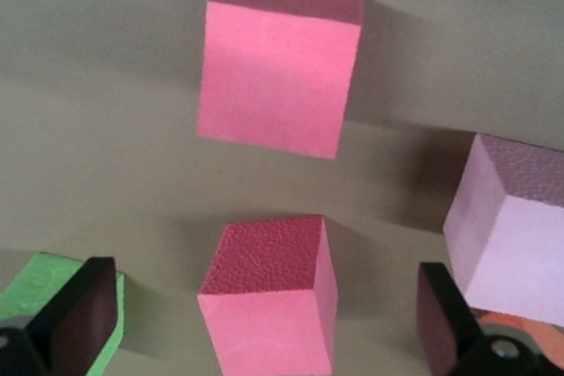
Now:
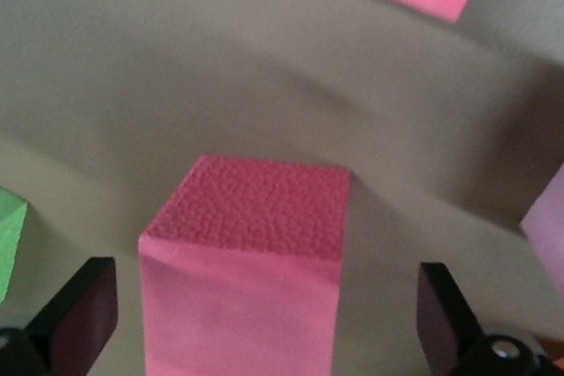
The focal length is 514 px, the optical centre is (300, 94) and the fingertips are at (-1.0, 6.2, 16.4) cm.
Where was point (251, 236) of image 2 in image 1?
[261, 282]
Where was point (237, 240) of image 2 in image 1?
[253, 286]
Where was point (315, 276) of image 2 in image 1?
[301, 299]
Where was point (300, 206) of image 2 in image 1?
[290, 252]
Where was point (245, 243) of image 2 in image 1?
[257, 287]
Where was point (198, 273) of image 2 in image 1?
[235, 309]
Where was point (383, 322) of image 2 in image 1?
[373, 304]
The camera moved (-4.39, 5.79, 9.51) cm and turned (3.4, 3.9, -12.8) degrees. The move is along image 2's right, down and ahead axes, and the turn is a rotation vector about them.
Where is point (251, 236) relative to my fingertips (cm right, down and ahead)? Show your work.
Same point in image 1: (261, 282)
Lens distortion: small
Corrected for the turn = (261, 282) rotated by (-3.4, -3.9, 12.8) degrees = (179, 301)
Shift in x = 179 - 251 = -72 px
Pixels from centre = 179 - 300 = -121 px
Depth = (focal length * move right - pixels from centre * move ahead) / shift = (514 * (-4.39) - (-121) * 9.51) / (-72) = (-2256.46 - (-1150.71)) / (-72) = -1105.75 / (-72) = 15.4 cm
Right of the camera = (x - centre x) * depth / focal length = (251 - 300) * 15.4 / 514 = -1.5 cm
Down from the camera = (y - centre y) * depth / focal length = (236 - 94) * 15.4 / 514 = 4.3 cm
Offset = (right, down, depth) - fingertips = (-1.5, 4.3, 15.4) - (-1.0, 6.2, 16.4) = (-0.5, -1.9, -1.0) cm
Would closing now pinch that exact spot? no
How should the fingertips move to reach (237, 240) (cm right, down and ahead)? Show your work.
Same point in image 1: (253, 286)
Lens distortion: small
Corrected for the turn = (253, 286) rotated by (-3.4, -3.9, 12.8) degrees = (170, 304)
Shift in x = 170 - 237 = -67 px
Pixels from centre = 170 - 300 = -130 px
Depth = (focal length * move right - pixels from centre * move ahead) / shift = (514 * (-4.39) - (-130) * 9.51) / (-67) = (-2256.46 - (-1236.3)) / (-67) = -1020.16 / (-67) = 15.2 cm
Right of the camera = (x - centre x) * depth / focal length = (237 - 300) * 15.2 / 514 = -1.9 cm
Down from the camera = (y - centre y) * depth / focal length = (240 - 94) * 15.2 / 514 = 4.3 cm
Offset = (right, down, depth) - fingertips = (-1.9, 4.3, 15.2) - (-1.0, 6.2, 16.4) = (-0.9, -1.9, -1.2) cm
Would closing now pinch that exact spot? no
